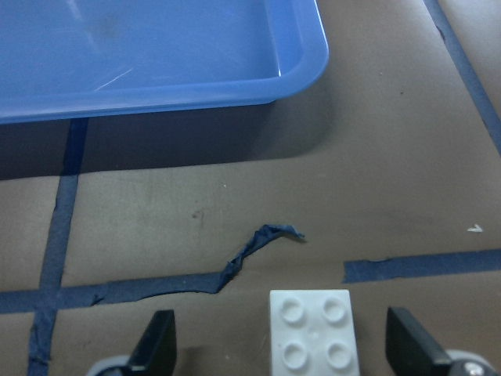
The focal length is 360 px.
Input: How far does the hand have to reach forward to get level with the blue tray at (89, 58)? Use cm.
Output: 8.9 cm
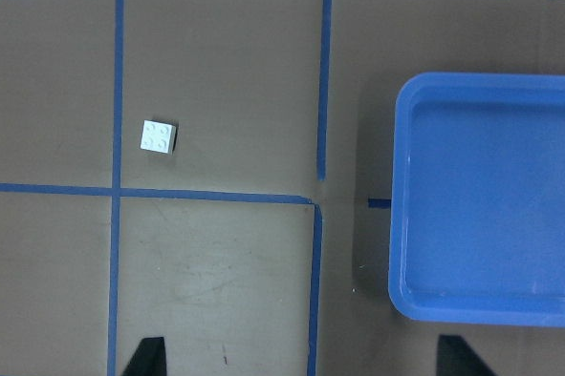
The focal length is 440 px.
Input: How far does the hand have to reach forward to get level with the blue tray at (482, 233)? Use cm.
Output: 33.8 cm
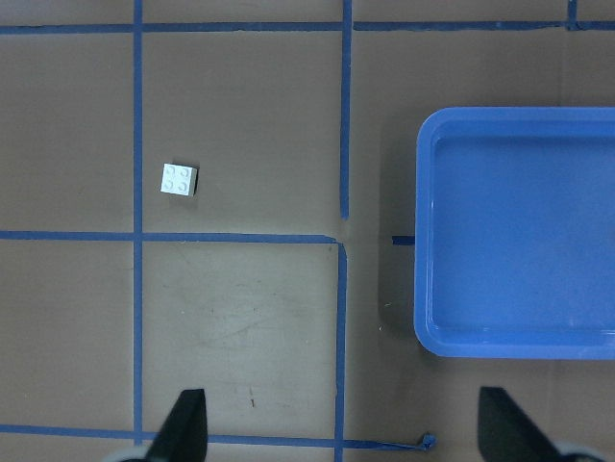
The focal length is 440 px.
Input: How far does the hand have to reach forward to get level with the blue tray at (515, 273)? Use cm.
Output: 33.9 cm
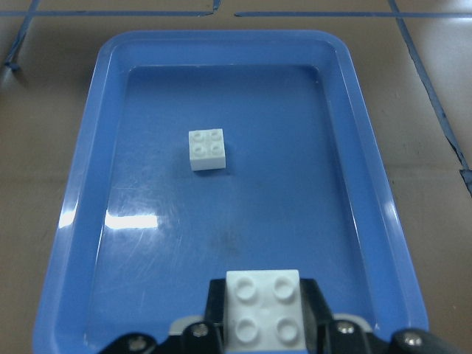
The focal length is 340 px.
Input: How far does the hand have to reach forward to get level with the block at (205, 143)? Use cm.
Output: 15.6 cm
